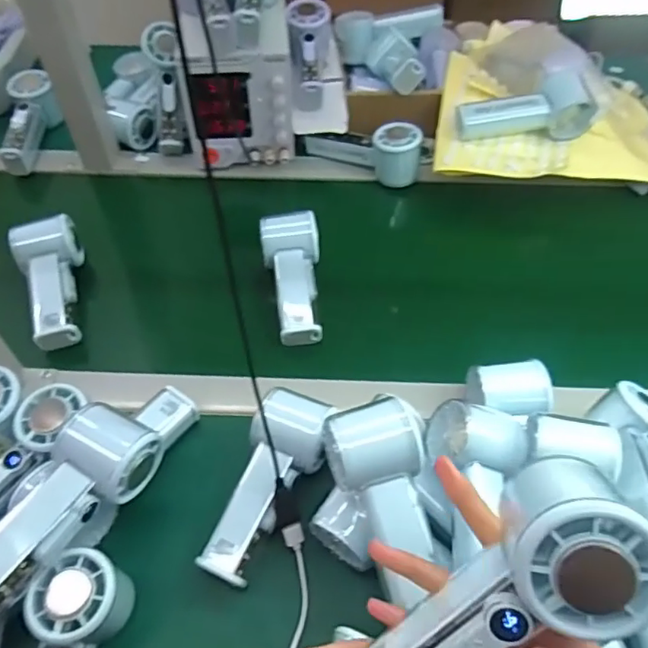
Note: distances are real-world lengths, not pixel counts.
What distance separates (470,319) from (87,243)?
592 mm

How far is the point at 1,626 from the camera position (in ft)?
1.295

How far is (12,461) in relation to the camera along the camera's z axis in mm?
442

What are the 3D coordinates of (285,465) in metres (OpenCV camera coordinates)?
(-0.030, 0.111, 0.446)

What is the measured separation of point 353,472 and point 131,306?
0.647 meters

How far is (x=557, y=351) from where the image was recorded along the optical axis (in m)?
0.802

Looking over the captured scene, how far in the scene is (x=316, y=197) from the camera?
2.883 ft

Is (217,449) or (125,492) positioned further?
(217,449)

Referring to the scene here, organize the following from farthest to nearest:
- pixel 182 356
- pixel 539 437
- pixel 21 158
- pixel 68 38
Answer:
pixel 182 356
pixel 21 158
pixel 68 38
pixel 539 437

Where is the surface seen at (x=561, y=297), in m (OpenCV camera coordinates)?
(0.337, -0.037, 0.801)

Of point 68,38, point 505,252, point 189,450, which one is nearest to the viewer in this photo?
point 189,450

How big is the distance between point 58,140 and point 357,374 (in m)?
0.573

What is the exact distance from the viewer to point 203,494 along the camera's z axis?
49.6 cm

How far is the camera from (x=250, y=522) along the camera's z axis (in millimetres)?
425

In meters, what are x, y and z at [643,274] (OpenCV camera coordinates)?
(0.410, -0.063, 0.725)

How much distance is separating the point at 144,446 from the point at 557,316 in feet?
2.023

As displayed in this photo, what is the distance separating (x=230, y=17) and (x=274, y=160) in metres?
0.178

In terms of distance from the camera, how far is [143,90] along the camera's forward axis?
2.601 feet

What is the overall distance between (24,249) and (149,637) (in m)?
0.398

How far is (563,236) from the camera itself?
2.605 ft

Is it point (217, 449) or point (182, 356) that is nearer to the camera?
point (217, 449)

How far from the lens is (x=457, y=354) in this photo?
0.887 meters
